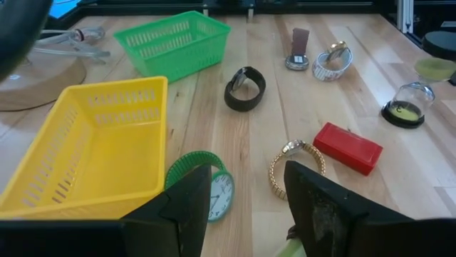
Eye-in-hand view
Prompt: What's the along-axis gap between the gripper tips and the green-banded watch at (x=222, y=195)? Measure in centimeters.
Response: 6.9 centimeters

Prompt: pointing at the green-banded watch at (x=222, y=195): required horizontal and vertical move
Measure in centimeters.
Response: 1.6 centimeters to the left / 6.4 centimeters down

